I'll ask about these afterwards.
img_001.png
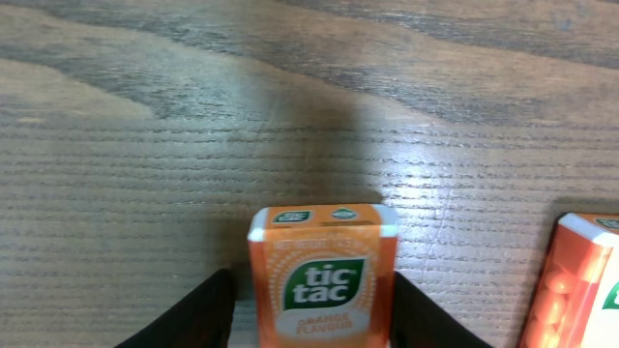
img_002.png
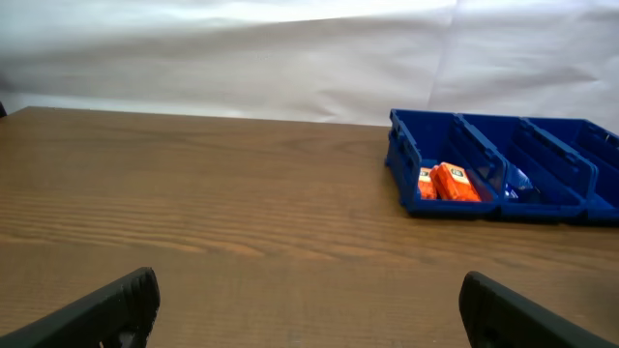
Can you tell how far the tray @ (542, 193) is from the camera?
Roughly 40.4 cm

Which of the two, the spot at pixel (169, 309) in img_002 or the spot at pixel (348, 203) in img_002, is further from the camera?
The spot at pixel (348, 203) in img_002

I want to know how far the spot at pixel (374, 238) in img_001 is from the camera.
Roughly 7.7 cm

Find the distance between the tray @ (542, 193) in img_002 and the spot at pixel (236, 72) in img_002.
Roughly 50.5 cm

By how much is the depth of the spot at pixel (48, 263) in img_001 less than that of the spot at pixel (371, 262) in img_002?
22.4 cm

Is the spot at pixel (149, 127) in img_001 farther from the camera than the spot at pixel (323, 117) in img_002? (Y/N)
N

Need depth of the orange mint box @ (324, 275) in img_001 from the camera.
Roughly 7.8 cm

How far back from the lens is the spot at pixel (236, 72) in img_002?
Roughly 56.3 cm

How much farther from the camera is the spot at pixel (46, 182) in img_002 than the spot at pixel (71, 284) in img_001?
31.1 cm

